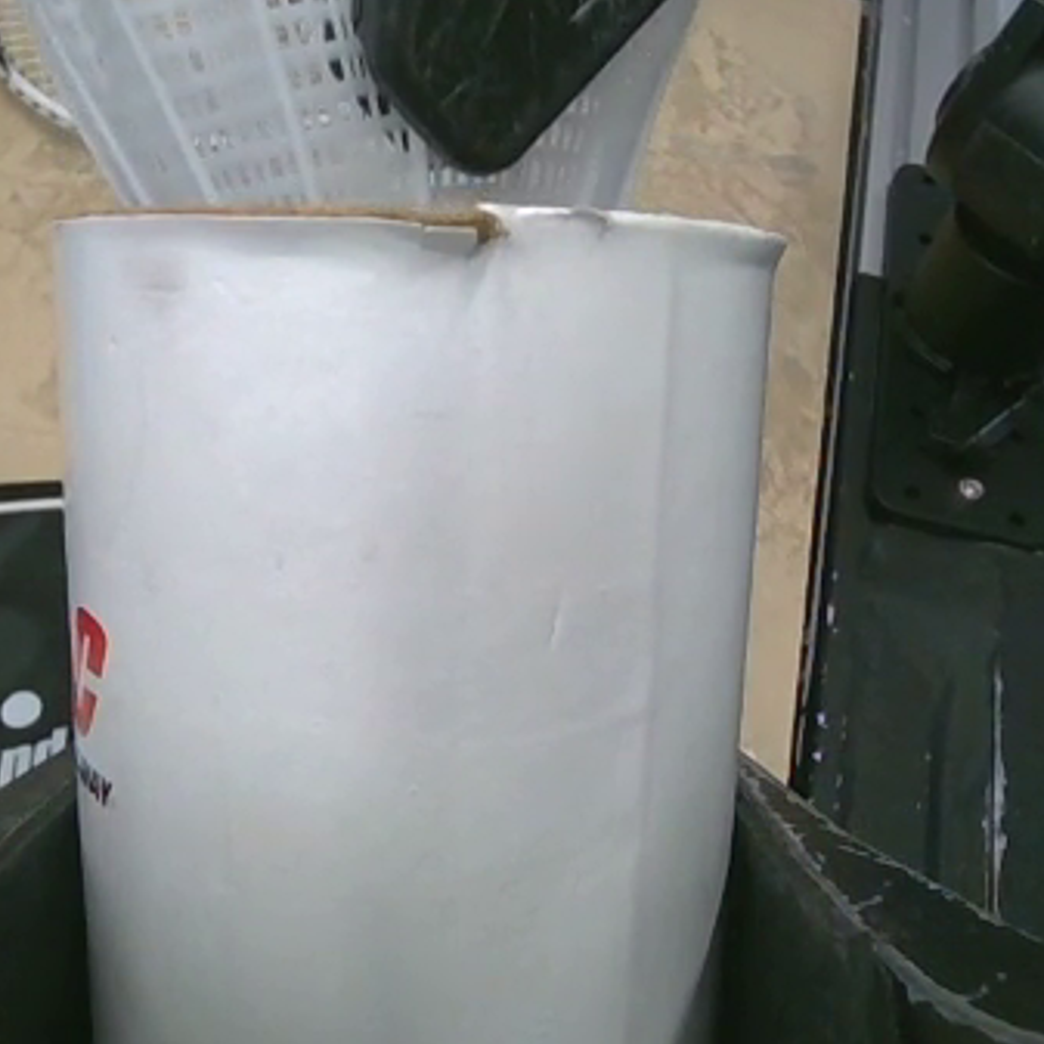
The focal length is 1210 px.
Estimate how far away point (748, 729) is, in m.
0.41
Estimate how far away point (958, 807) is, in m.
0.40
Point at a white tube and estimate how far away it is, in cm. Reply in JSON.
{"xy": [416, 475], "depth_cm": 8.0}
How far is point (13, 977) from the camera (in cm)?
10.0
